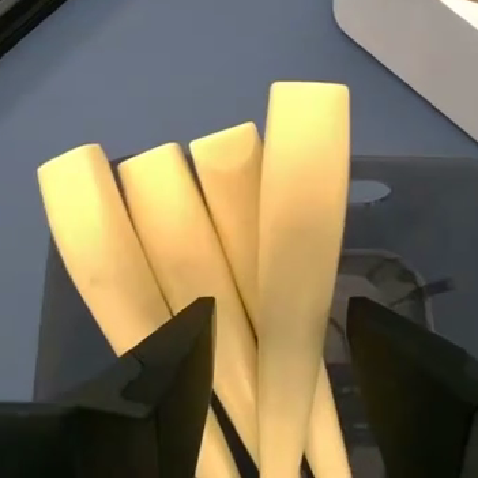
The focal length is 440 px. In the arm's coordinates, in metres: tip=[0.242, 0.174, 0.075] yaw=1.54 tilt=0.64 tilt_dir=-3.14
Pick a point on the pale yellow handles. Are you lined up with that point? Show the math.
Pale yellow handles: at (304, 221)
Where the gripper would land if lowered vertically: (280, 314)
Error right in the image ≈ 0.005 m
Error up in the image ≈ 0.020 m
Image right, in the arm's axes = (cos(yaw), sin(yaw)) = (cos(1.54), sin(1.54)) = (0.031, 1.000)
Image up, in the arm's axes = (-sin(yaw), cos(yaw)) = (-1.000, 0.031)
Move = error right × image right + error up × image up = 0.005 × (0.031, 1.000) + 0.020 × (-1.000, 0.031) = (-0.020, 0.006) m
Target = tip + move = (0.242, 0.174) + (-0.020, 0.006) = (0.222, 0.180) m
Distance to move = √((-0.020)² + 0.006²) = 0.021 m
Lined up (within 0.02 m)? 0.021 ≥ 0.02, so no
